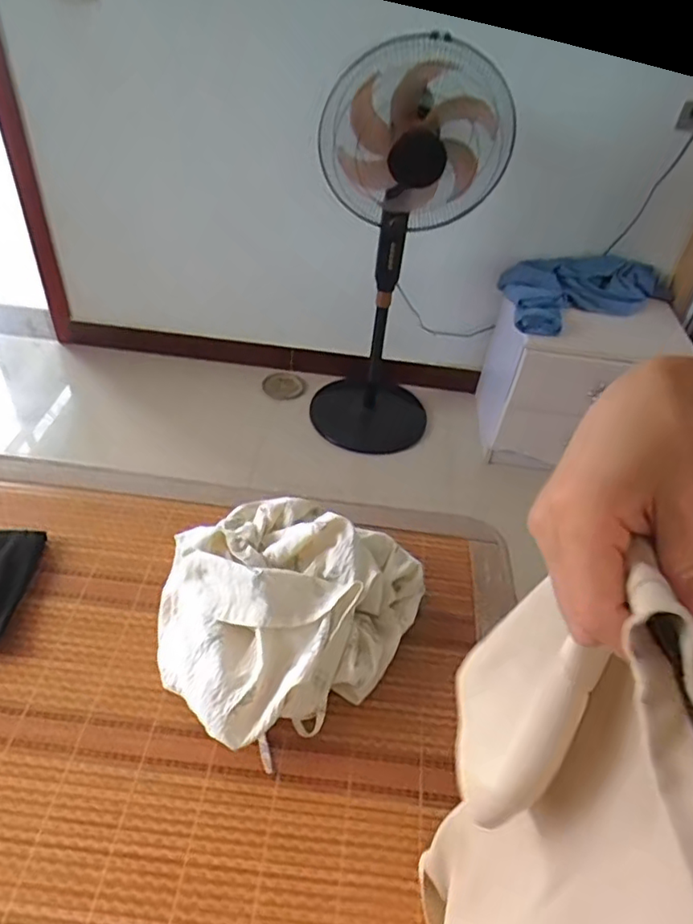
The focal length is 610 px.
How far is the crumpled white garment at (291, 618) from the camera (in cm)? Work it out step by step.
Edges: (347, 518), (209, 737)
True size ≈ 34.6 cm
Apparent size = sqrt((347 - 209)^2 + (737 - 518)^2) = 259 px
Distance from the camera = focal length * true size / apparent size = 610 * 34.6 / 259 = 81.5 cm
